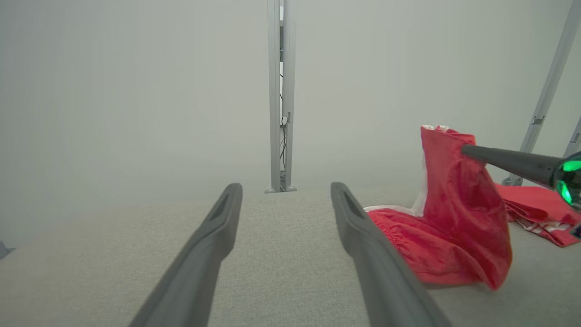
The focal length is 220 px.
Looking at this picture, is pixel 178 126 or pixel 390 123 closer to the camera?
pixel 178 126

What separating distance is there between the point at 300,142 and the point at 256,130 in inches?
6.00

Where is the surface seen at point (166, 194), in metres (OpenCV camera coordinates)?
(-0.406, 0.068, 0.715)

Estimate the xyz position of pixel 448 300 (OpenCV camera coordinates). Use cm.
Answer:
(18.0, 14.6, 24.8)

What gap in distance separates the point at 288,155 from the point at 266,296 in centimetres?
55.3

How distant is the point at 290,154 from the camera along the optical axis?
0.762m

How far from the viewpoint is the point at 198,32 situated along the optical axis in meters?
0.569

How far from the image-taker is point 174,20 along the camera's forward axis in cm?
54.7

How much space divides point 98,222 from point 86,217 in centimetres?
3.7

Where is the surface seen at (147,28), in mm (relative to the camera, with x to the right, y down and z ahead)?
(-361, -364, 538)

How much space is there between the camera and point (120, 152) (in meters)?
0.634

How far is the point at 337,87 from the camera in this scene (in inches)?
27.62

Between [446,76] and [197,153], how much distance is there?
86.0 centimetres

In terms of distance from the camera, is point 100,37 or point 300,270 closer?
point 300,270

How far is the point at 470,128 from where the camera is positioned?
0.826 meters

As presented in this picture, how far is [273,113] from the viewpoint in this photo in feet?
2.278

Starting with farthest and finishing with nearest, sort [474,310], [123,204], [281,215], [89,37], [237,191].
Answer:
[123,204]
[89,37]
[281,215]
[474,310]
[237,191]

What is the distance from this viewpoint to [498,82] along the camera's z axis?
0.772m

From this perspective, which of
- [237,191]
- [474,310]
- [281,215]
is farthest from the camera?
[281,215]

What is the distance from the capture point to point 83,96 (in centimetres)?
55.6

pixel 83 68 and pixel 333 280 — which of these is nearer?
pixel 333 280

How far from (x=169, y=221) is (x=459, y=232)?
1.397 ft

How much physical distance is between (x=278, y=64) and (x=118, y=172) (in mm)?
579
